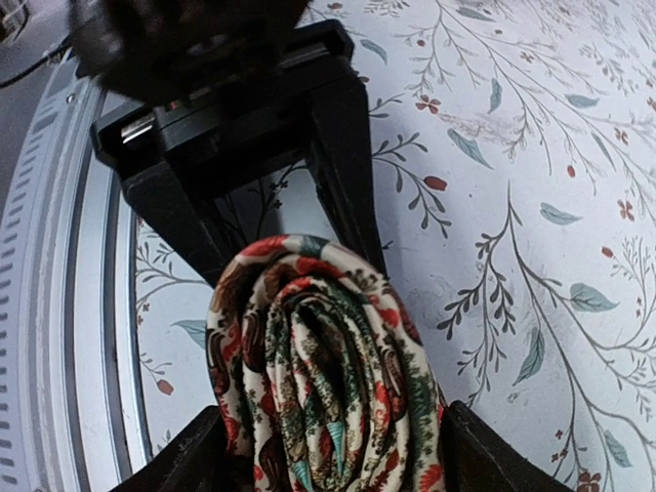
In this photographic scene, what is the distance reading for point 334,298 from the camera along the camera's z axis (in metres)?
0.085

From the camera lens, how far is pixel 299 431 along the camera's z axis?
7.8 cm

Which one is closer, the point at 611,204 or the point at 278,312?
the point at 278,312

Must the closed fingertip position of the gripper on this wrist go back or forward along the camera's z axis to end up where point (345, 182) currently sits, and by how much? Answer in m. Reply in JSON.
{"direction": "forward", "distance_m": 0.020}

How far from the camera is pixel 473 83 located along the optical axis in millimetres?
189

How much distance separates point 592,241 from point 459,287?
0.082 meters

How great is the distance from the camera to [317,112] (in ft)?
0.353

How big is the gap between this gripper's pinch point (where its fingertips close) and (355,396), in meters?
0.022

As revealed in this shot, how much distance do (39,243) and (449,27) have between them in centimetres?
31.6

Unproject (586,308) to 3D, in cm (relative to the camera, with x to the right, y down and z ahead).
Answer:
(12.1, 3.0, 13.2)

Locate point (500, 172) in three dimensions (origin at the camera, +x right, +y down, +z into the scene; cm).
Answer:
(8.8, -3.6, 16.2)

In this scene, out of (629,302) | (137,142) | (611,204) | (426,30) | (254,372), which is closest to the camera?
(254,372)

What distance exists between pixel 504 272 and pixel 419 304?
0.140ft

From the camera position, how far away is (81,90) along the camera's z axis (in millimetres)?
218

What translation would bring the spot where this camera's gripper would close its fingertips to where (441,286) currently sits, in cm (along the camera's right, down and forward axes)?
(4.6, -3.4, 4.9)

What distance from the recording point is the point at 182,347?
13.9 centimetres

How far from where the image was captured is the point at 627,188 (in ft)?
0.507

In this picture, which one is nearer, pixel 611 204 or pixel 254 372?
pixel 254 372

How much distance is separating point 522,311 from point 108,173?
235 mm

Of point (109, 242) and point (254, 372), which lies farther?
point (109, 242)

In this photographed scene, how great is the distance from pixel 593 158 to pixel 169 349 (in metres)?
0.250

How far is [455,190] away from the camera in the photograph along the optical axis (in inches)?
6.30

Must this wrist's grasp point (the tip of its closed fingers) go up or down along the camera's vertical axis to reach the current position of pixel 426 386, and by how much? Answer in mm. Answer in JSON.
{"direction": "up", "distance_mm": 19}

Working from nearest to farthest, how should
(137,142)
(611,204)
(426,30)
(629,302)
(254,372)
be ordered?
(254,372) < (137,142) < (629,302) < (611,204) < (426,30)

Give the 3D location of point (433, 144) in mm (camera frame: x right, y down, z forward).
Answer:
(53, -52, 171)

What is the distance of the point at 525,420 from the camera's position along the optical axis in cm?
11.7

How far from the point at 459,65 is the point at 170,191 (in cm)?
19.2
